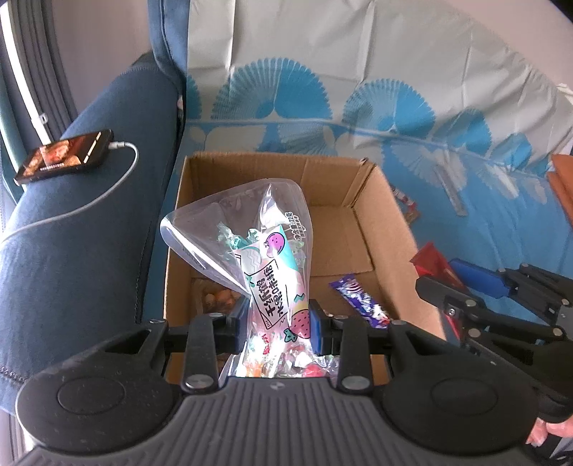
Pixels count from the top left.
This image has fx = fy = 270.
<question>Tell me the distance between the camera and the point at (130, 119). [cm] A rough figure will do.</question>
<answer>36 cm</answer>
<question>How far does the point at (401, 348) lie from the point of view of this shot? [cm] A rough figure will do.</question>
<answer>8 cm</answer>
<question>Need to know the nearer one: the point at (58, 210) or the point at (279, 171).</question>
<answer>the point at (58, 210)</answer>
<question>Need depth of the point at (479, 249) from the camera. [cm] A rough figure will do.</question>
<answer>48 cm</answer>
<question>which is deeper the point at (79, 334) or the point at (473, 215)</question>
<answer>the point at (473, 215)</answer>
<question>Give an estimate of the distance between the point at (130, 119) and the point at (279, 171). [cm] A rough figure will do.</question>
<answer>27 cm</answer>
